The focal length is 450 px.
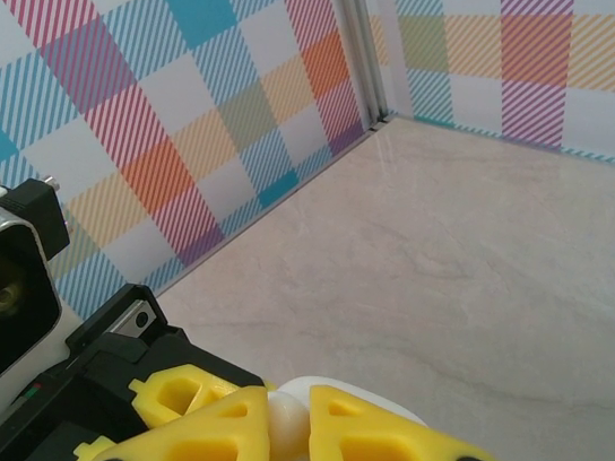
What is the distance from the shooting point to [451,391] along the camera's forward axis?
1.345ft

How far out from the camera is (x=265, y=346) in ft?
1.677

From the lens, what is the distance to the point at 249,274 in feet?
2.008

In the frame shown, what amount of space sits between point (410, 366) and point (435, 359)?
25 millimetres

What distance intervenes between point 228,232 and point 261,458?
723mm

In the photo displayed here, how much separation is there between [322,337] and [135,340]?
0.376 metres

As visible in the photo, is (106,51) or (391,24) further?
(391,24)

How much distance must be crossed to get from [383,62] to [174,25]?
372 millimetres

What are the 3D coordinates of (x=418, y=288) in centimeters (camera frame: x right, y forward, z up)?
(12.5, 50.9, -6.6)

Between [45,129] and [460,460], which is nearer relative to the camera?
[460,460]

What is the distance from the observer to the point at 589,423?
360 millimetres

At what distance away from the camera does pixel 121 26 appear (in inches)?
21.85

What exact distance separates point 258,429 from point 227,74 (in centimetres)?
66.4

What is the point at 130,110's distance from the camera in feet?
1.959

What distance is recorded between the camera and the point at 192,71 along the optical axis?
63.3 centimetres

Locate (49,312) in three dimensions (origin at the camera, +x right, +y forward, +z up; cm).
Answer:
(-6.8, 11.3, -2.2)

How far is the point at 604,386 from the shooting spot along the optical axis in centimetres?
37.7

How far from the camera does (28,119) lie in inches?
20.63

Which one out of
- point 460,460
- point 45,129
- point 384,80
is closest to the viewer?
point 460,460

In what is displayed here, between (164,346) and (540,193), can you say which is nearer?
(164,346)

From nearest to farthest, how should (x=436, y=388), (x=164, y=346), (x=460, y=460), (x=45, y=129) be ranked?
(x=460, y=460) → (x=164, y=346) → (x=436, y=388) → (x=45, y=129)

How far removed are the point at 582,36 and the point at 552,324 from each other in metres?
0.339

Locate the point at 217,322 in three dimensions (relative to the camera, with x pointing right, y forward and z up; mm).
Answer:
(-115, 560, -118)
